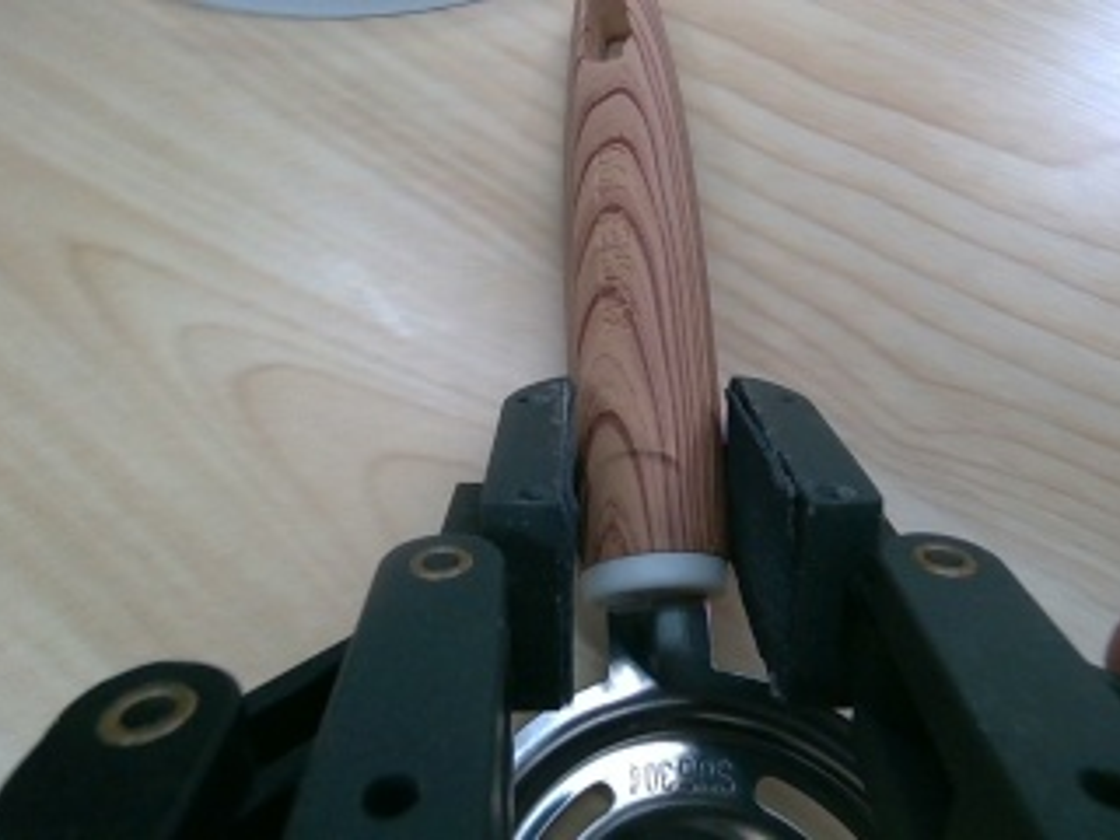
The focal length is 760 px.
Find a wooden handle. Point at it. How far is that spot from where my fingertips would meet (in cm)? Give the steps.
Where the fingertips would meet: at (667, 463), depth ≈ 11.2 cm
Wooden handle: at (642, 358), depth ≈ 9.4 cm
Forward = object depth - fingertip depth = 9.4 - 11.2 = -1.8 cm
Right of the fingertips ≈ -0.4 cm
Down from the fingertips ≈ -1.4 cm
Distance = sqrt(forward^2 + right^2 + down^2) = sqrt((-1.8)^2 + (-0.4)^2 + (-1.4)^2) = 2.3 cm
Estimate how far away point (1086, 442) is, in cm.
12.1
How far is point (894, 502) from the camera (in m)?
0.118
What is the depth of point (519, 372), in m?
0.129
